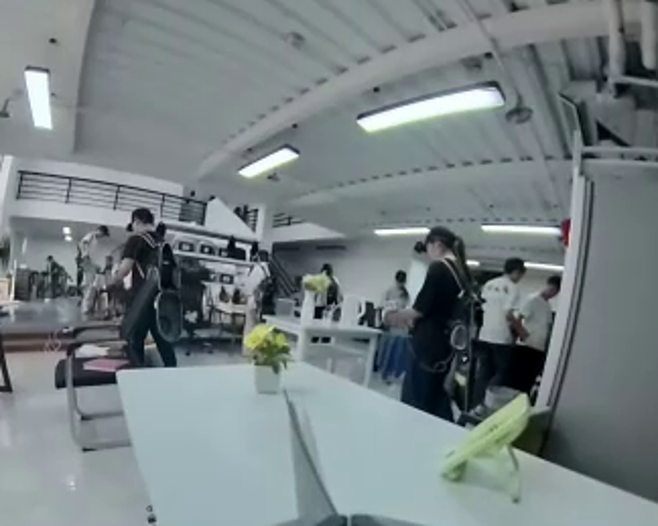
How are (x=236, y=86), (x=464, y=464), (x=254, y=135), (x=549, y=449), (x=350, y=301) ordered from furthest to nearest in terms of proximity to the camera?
(x=254, y=135), (x=236, y=86), (x=350, y=301), (x=549, y=449), (x=464, y=464)

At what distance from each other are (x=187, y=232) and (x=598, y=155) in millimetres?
5035

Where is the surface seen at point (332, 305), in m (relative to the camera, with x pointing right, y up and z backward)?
(0.023, -0.342, -2.508)

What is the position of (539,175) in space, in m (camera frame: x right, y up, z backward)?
(2.467, 1.194, -3.382)

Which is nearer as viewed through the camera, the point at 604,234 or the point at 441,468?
the point at 441,468

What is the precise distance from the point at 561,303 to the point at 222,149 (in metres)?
4.533

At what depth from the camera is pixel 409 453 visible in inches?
17.55

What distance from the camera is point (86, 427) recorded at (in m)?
1.547

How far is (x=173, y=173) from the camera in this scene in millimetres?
5027

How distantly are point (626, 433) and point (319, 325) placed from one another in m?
1.936

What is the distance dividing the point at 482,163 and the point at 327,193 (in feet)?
7.685

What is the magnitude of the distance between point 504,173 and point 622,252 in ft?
11.020

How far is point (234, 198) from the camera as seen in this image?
17.287 ft

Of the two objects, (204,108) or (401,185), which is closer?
(204,108)

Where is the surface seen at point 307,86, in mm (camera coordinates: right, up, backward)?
(-216, 1732, -3018)

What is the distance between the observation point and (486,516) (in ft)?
0.900

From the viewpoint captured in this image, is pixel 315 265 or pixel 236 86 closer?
pixel 236 86

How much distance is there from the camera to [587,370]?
0.714m

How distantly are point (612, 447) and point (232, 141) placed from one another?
4.710m

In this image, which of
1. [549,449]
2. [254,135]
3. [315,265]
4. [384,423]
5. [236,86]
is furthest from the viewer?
[315,265]

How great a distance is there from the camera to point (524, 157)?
3358 millimetres

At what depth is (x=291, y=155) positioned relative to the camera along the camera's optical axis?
3.664 m

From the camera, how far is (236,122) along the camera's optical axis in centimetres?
378.0
